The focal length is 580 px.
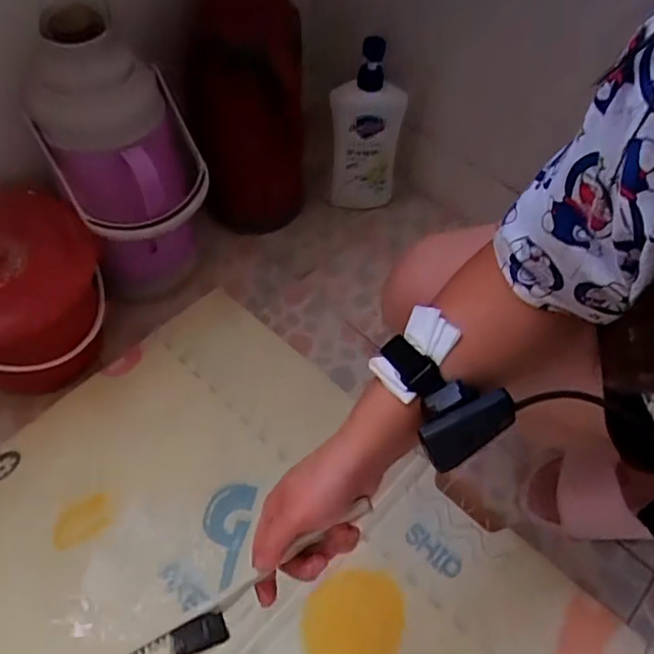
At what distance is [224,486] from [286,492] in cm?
31.5

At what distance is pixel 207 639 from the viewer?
1.395 feet

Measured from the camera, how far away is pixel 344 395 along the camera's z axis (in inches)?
31.55

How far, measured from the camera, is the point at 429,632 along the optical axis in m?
0.63

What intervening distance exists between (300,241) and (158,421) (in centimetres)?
39.9

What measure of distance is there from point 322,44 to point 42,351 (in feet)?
2.07

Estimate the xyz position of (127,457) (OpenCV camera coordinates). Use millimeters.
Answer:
(-249, 162, 730)

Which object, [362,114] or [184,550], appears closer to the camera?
[184,550]

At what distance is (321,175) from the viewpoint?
1.17m

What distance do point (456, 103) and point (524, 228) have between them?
2.284 ft

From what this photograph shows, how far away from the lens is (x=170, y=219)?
27.98 inches

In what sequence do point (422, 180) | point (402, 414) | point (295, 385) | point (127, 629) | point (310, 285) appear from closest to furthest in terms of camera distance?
point (402, 414)
point (127, 629)
point (295, 385)
point (310, 285)
point (422, 180)

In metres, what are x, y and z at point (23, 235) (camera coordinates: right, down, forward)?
(-0.364, -0.110, 0.700)

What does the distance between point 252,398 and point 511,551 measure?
373 millimetres

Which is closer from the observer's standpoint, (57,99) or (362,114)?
(57,99)

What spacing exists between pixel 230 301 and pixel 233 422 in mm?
214

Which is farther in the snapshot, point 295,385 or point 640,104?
point 295,385

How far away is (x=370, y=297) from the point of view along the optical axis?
3.068 ft

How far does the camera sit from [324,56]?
966 mm

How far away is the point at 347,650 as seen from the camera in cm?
61.4

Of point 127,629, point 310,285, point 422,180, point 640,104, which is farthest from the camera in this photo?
point 422,180

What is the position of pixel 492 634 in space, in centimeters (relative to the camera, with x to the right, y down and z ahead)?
(18.1, 33.6, 63.8)

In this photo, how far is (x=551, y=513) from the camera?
717 mm
